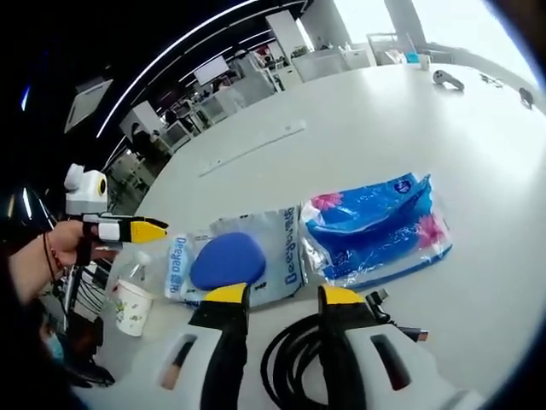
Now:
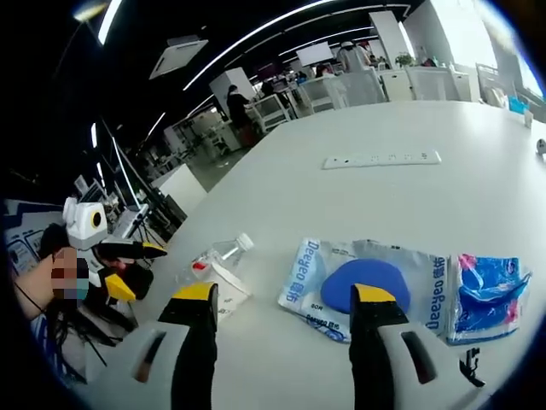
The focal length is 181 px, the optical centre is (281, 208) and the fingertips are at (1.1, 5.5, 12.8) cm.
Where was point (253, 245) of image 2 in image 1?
[150, 258]
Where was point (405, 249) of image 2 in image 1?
[253, 214]
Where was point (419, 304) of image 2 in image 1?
[276, 262]
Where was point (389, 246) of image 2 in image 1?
[238, 217]
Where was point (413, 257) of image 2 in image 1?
[261, 218]
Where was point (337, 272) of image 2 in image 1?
[200, 255]
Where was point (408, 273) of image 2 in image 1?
[259, 235]
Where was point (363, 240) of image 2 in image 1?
[216, 221]
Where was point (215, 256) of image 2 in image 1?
[123, 275]
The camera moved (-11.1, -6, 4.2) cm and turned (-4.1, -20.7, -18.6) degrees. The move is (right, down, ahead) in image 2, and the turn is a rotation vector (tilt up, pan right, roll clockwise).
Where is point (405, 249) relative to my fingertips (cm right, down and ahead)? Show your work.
In image 1: (253, 214)
Lens distortion: too large to triangulate
Estimated depth ≈ 19.0 cm
Right of the camera ≈ 16.2 cm
Down from the camera ≈ 5.5 cm
From the fingertips = (right, down, depth) − fingertips = (16.2, 5.5, 19.0) − (1.1, 5.5, 12.8) = (15.1, 0.0, 6.2) cm
Between the fingers? no
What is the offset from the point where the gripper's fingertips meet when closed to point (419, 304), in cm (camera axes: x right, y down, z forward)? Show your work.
In image 1: (276, 262)
Lens distortion: too large to triangulate
Estimated depth ≈ 13.5 cm
Right of the camera ≈ 15.4 cm
Down from the camera ≈ 10.8 cm
From the fingertips = (right, down, depth) − fingertips = (15.4, 10.8, 13.5) − (1.1, 5.5, 12.8) = (14.3, 5.3, 0.7) cm
Between the fingers? no
